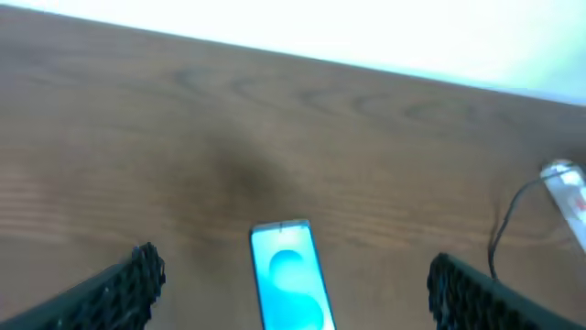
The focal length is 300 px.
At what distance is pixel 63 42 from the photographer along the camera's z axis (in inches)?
16.74

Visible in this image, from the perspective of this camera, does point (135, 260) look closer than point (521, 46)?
Yes

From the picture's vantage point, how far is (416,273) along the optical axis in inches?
14.77

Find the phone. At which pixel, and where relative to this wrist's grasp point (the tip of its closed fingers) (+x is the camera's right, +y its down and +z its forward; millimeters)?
[292, 274], offset (-2, 86, 232)

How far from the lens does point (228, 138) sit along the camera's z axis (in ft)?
1.346

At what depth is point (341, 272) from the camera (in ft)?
1.154

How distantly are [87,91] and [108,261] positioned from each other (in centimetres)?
23.6

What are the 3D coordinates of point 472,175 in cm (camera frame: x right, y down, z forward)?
(29.9, 1.7, 49.7)

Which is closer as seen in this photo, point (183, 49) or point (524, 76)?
point (183, 49)

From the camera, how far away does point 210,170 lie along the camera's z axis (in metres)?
0.378

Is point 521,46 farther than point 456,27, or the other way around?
point 521,46

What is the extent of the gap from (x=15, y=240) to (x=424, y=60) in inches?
25.97

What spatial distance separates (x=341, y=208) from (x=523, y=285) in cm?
27.6

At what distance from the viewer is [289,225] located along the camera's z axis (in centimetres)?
36.1

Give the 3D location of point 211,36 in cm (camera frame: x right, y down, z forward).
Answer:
(-14.1, -21.8, 50.0)

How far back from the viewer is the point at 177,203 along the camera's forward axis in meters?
0.345

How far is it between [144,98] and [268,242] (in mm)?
264

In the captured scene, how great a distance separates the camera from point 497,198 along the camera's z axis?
1.585 ft
